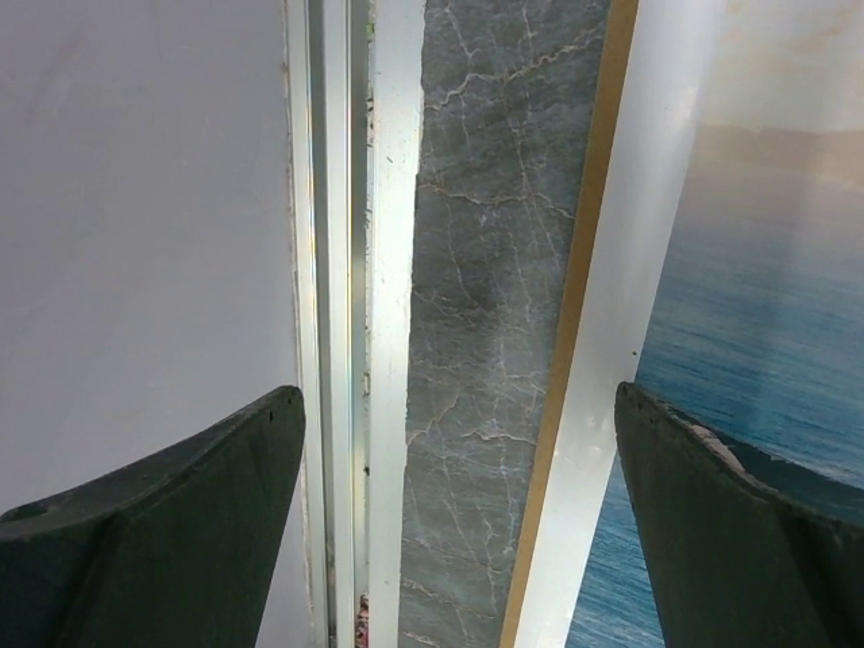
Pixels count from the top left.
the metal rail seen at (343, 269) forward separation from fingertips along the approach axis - 0.07 m
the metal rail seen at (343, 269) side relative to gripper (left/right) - left
